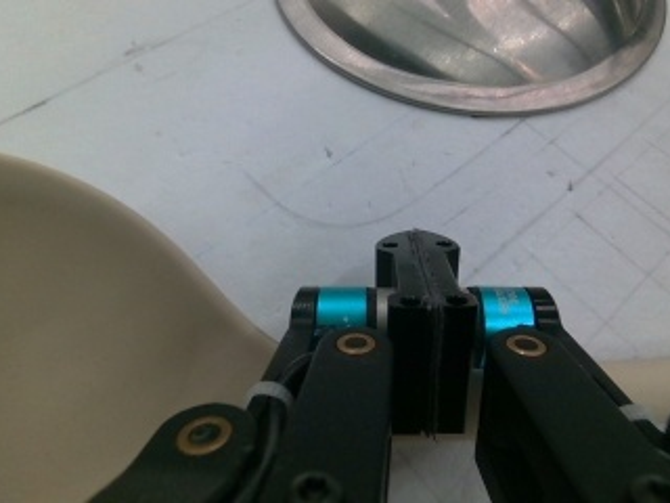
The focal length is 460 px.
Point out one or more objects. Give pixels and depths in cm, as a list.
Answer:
- spoon bowl (53, 338): 10.2 cm

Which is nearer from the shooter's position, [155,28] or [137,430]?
[137,430]

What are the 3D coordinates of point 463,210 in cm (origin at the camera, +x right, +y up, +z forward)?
(3.6, 1.1, 12.4)

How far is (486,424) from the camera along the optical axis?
0.070 m

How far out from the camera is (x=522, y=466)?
0.197 feet

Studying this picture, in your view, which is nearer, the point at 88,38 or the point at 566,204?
the point at 566,204

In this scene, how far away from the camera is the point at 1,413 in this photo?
0.096 metres

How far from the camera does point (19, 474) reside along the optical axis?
9.2 cm

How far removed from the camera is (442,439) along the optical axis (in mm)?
92

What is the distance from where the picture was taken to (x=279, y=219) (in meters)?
0.125

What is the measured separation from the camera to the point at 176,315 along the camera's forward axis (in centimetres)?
10.2

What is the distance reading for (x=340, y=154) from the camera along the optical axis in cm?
13.5

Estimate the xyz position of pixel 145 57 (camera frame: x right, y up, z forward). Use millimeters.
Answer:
(-63, 65, 156)

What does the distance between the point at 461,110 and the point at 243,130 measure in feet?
0.221

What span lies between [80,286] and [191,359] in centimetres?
3.1

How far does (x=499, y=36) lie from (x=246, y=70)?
0.086 meters

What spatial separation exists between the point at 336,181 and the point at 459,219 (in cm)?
3.6

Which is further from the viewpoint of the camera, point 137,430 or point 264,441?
point 137,430
